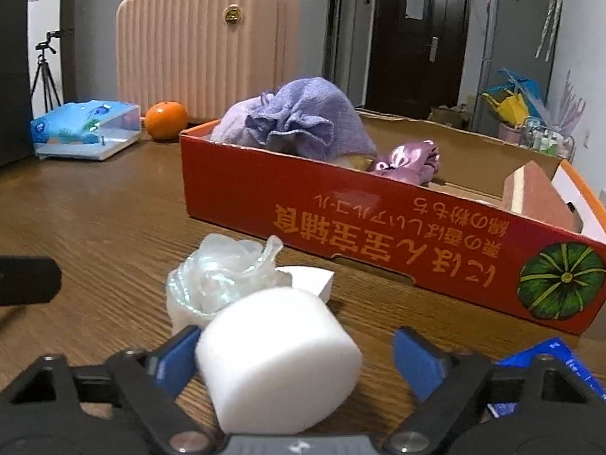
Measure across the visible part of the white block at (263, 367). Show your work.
True size ≈ 5.2 cm
Opposite edges: (207, 388), (349, 336)
Apparent size = √((349 − 207)² + (388 − 336)²) = 151 px
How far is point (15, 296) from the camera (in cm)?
10.5
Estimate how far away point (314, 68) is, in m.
3.18
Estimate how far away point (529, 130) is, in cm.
177.4
